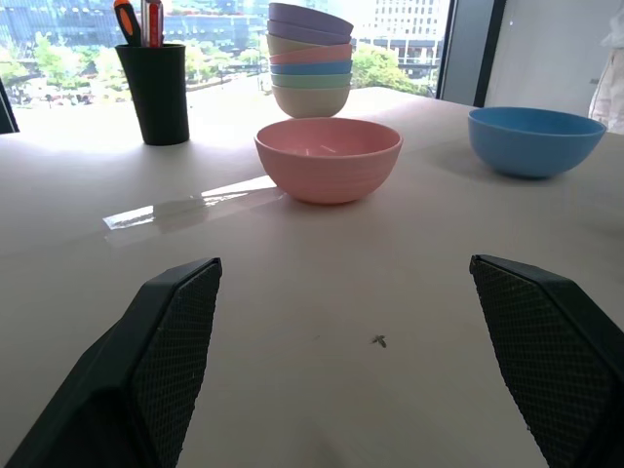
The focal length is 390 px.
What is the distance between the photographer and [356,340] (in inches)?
7.85

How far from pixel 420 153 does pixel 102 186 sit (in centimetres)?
38.1

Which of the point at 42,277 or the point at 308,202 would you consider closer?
the point at 42,277

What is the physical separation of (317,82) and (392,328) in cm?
45.2

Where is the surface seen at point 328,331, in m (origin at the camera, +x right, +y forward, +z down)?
(0.009, 0.206, 0.053)

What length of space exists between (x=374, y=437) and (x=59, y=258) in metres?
0.258

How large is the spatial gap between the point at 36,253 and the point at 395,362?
0.906 feet

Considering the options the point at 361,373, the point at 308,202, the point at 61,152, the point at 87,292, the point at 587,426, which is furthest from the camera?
the point at 61,152

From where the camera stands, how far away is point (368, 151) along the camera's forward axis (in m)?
0.400

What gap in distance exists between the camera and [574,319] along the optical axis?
0.222 ft

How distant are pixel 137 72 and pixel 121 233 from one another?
0.247 meters

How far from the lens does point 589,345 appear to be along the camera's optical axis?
63 millimetres

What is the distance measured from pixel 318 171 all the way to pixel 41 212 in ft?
0.869

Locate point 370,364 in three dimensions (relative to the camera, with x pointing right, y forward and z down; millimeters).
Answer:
(28, 185, 63)

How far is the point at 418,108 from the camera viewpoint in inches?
30.61

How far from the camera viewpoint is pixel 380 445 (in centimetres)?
14.6

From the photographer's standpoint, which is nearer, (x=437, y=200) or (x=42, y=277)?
(x=42, y=277)

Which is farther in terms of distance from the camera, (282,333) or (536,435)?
(282,333)

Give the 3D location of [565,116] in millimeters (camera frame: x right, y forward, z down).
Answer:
(296, 444, -136)

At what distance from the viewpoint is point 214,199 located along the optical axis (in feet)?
1.232

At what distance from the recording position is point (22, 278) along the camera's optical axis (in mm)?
260

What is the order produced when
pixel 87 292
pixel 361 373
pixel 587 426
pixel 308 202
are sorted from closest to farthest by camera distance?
1. pixel 587 426
2. pixel 361 373
3. pixel 87 292
4. pixel 308 202

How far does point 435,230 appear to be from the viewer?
309mm
